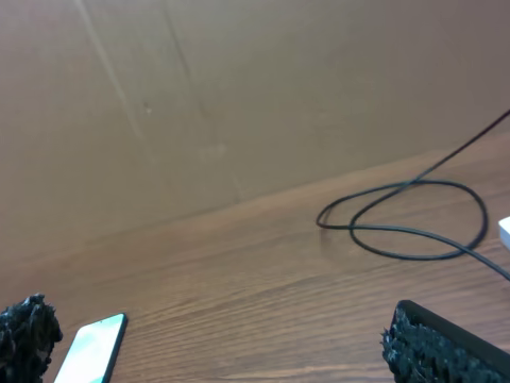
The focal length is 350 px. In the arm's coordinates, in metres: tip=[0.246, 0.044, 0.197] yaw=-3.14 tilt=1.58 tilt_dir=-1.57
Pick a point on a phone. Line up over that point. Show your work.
Phone: pixel (87, 365)
Where the gripper would land: below the image
Error right in the image ≈ -0.257 m
Error up in the image ≈ 0.213 m
Image right, in the arm's axes = (cos(yaw), sin(yaw)) = (cos(-3.14), sin(-3.14)) = (-1.000, -0.002)
Image up, in the arm's axes = (-sin(yaw), cos(yaw)) = (0.002, -1.000)
Move = error right × image right + error up × image up = -0.257 × (-1.000, -0.002) + 0.213 × (0.002, -1.000) = (0.257, -0.212) m
New position = tip + move = (0.246, 0.044) + (0.257, -0.212) = (0.503, -0.168) m
Length of the move = √(0.257² + (-0.212)²) = 0.333 m
Lined up to begin with (within 0.02 m)? 0.333 ≥ 0.02, so no
